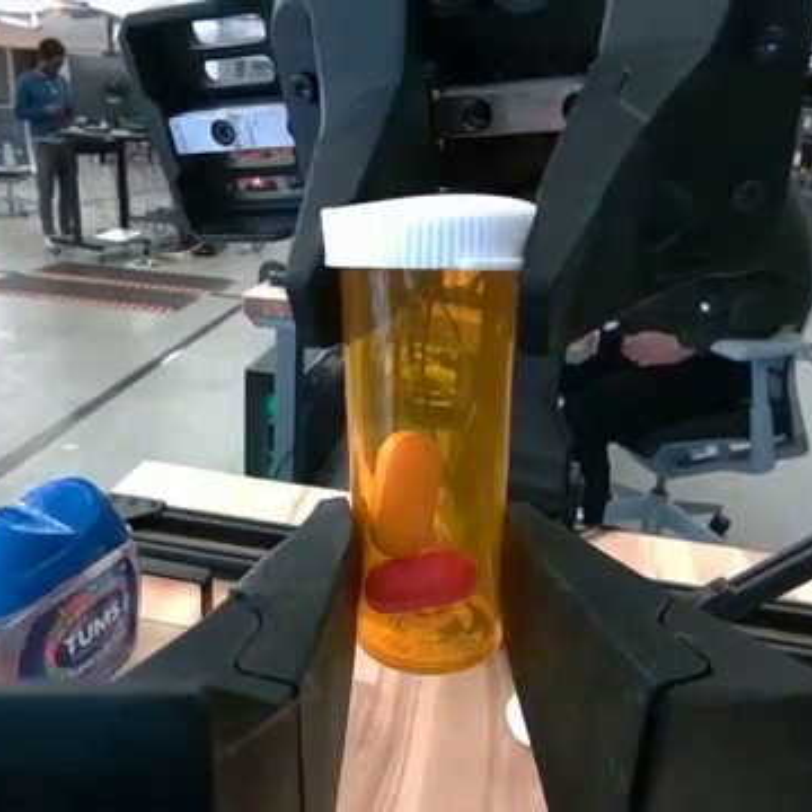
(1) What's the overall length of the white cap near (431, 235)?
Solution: 2.6 cm
